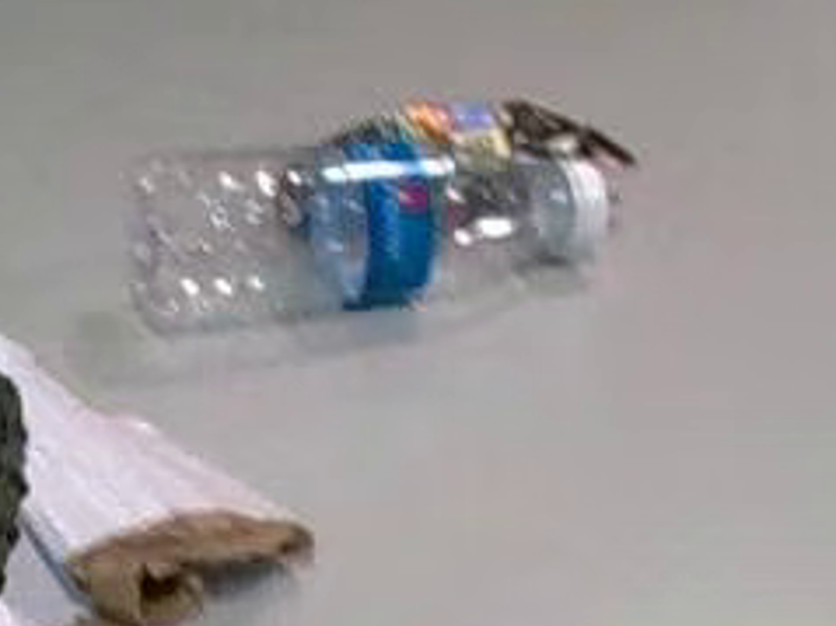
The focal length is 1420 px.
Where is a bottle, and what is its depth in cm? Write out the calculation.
Location: (424, 204)
Opposite edges: (134, 255), (602, 172)
Span in pixels = sqrt((602 - 134)**2 + (255 - 172)**2) = 475 px
Actual span ~ 14.2 cm
Distance = focal length * actual span / span in pixels = 1420 * 14.2 / 475 = 42.5 cm
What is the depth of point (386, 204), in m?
0.39
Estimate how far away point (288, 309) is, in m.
0.41
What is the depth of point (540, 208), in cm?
43.1
